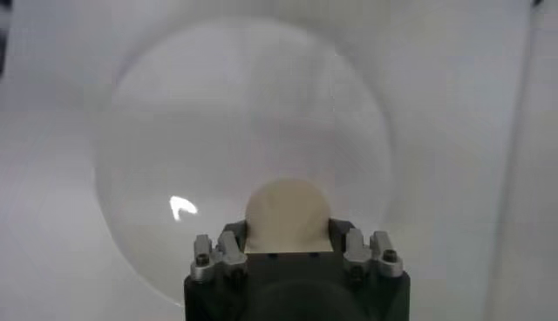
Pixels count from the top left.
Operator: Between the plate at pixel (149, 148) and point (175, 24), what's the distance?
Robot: Approximately 14.1 centimeters.
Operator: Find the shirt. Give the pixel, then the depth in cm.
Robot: Not found.
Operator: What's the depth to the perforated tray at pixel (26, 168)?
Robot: Not found.
